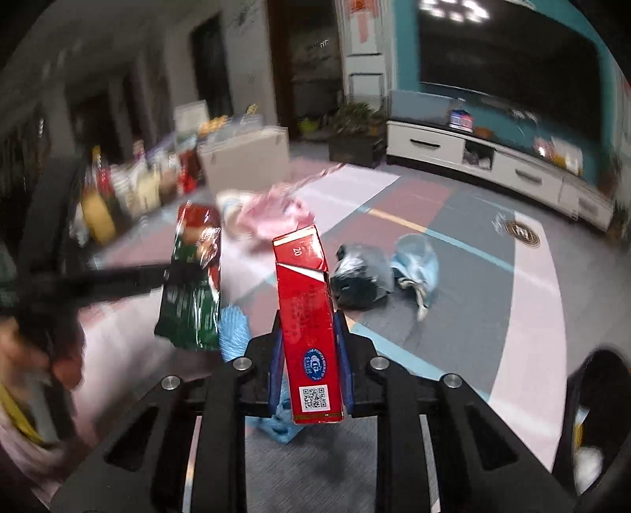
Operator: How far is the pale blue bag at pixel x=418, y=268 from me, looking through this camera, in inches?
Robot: 9.3 inches.
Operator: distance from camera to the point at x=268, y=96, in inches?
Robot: 96.2 inches.
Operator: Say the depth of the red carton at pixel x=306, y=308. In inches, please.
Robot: 4.1 inches.
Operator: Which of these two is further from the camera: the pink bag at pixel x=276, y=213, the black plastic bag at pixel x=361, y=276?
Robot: The pink bag.
